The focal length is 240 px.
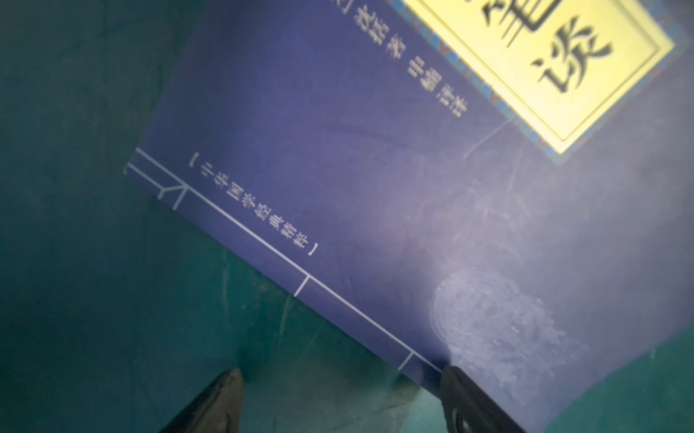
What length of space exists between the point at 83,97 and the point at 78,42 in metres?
0.02

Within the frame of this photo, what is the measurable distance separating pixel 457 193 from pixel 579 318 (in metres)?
0.07

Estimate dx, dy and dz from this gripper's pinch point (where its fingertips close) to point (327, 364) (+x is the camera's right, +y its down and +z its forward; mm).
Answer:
(-7, 3, 4)

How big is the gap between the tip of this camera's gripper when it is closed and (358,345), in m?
0.008

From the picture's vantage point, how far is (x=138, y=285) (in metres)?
0.09

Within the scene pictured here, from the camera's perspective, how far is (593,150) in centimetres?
8.1

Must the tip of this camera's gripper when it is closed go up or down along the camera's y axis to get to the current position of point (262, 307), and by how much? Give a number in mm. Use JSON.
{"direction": "up", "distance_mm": 21}

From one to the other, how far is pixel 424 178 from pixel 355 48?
0.144ft

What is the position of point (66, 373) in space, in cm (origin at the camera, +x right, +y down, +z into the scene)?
(-10.6, 5.3, 9.2)

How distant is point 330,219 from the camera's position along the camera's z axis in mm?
85

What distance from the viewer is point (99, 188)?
0.08m

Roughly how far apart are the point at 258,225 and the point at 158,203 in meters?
0.04

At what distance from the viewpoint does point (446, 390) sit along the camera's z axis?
0.274 feet

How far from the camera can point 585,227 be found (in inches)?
3.44

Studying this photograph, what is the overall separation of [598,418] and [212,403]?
16.4 cm

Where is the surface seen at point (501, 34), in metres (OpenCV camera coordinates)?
(0.048, -0.054, 0.073)

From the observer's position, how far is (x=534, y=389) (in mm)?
104

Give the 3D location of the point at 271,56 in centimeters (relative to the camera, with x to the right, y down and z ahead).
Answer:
(-2.2, -4.9, 7.5)

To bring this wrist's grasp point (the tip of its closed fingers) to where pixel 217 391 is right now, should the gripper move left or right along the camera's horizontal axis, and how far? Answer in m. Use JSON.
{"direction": "left", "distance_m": 0.041}

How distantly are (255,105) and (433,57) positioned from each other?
5.8cm

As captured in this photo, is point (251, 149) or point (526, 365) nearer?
point (251, 149)

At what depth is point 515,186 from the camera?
84mm

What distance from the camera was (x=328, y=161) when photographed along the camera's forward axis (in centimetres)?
8.1
